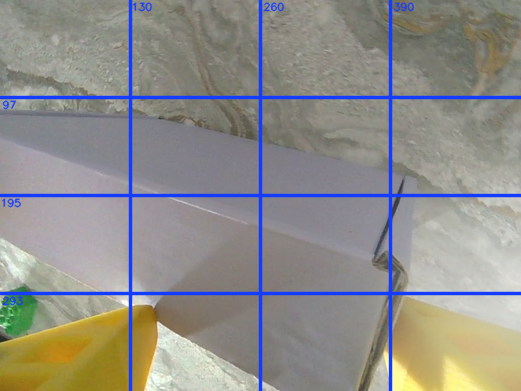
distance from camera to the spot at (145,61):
26.0cm.
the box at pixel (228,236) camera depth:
7.5cm.
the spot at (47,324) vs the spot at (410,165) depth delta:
19.2cm.
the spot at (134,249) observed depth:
9.1cm.
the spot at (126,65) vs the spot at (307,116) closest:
The spot at (307,116).
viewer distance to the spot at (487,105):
16.7cm.
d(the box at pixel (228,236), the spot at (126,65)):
25.4cm.
